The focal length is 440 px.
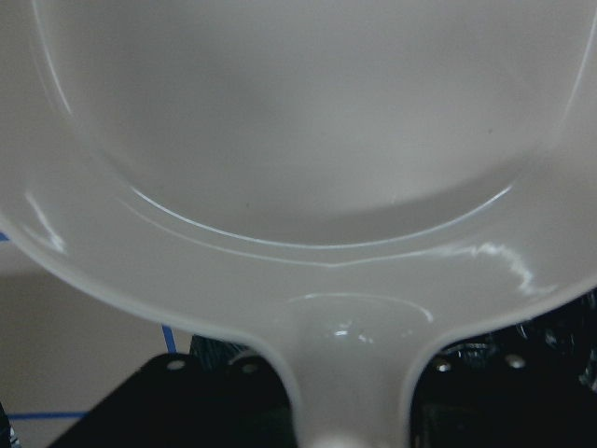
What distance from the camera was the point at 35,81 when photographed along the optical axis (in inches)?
6.11

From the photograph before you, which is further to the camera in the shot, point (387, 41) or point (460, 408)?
point (387, 41)

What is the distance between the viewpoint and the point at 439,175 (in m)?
0.173

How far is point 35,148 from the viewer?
15.0cm

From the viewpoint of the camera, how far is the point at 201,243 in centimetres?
16.8

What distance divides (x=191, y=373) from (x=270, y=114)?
103mm

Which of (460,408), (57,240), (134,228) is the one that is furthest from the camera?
(134,228)

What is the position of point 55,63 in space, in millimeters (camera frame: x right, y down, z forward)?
(-92, -59, 159)

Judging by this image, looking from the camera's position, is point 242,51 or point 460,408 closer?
point 460,408

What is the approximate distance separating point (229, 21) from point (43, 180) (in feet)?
0.284

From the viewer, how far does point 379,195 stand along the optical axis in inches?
6.88

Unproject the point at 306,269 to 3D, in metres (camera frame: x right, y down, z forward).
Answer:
(0.000, 0.017, 0.163)

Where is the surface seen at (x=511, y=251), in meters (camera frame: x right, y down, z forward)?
(0.075, 0.011, 0.160)

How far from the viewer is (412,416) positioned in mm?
101

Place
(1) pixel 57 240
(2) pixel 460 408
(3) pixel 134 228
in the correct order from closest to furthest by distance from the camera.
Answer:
(2) pixel 460 408
(1) pixel 57 240
(3) pixel 134 228

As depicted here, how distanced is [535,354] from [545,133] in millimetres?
104

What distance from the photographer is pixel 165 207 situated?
17.3 cm

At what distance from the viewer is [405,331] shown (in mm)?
130

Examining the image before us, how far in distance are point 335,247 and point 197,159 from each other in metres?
0.065

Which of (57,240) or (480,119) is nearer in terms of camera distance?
(57,240)

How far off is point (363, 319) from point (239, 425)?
0.186 feet

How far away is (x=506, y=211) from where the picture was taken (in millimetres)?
171

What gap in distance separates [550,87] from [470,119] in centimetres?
3.4
